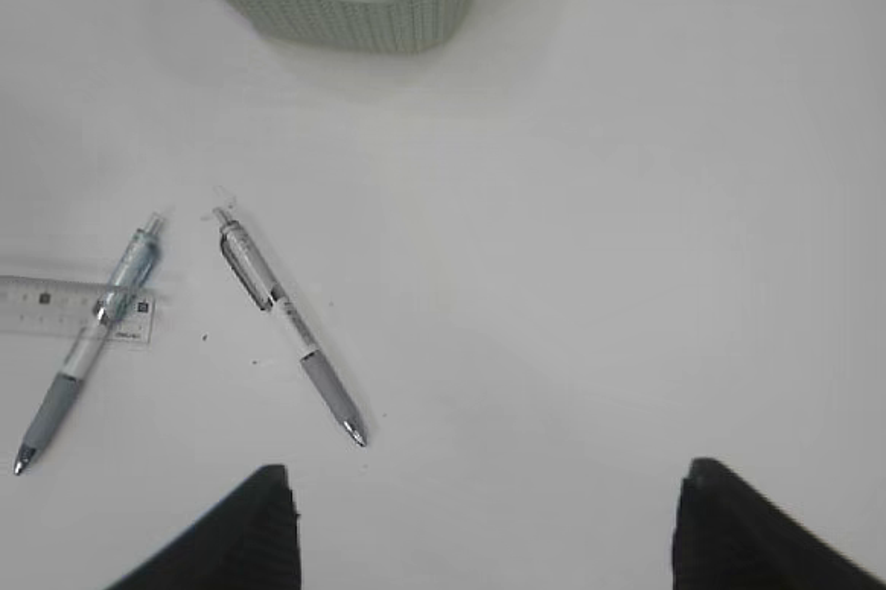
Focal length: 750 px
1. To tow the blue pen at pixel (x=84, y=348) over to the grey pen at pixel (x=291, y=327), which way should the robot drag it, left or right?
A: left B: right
B
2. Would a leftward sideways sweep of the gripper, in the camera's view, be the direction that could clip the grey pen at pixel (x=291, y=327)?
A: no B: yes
B
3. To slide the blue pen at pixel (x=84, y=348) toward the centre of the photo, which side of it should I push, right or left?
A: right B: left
B
